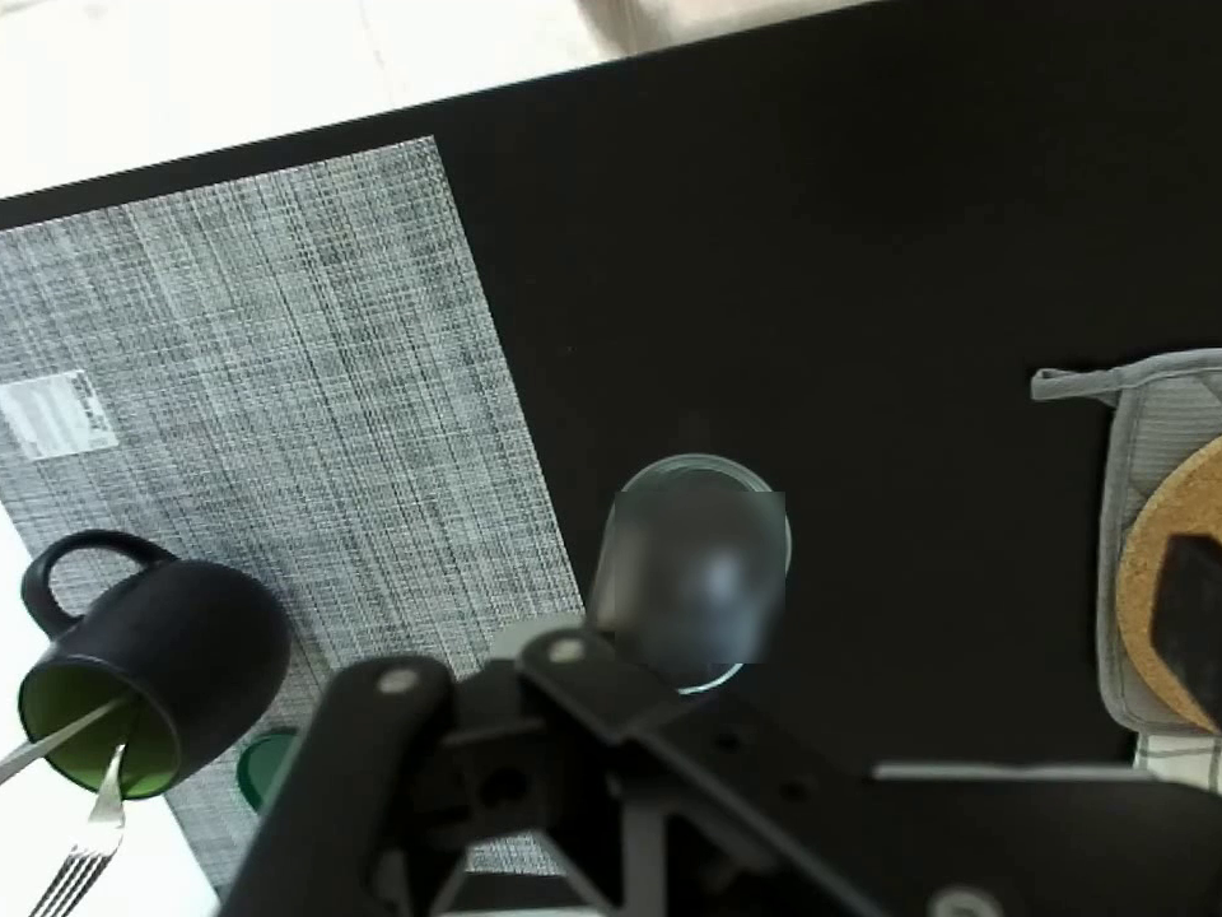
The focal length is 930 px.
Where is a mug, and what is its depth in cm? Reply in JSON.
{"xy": [178, 638], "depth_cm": 48.3}
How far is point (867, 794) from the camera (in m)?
0.084
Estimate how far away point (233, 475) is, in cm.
51.9
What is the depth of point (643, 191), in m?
0.425
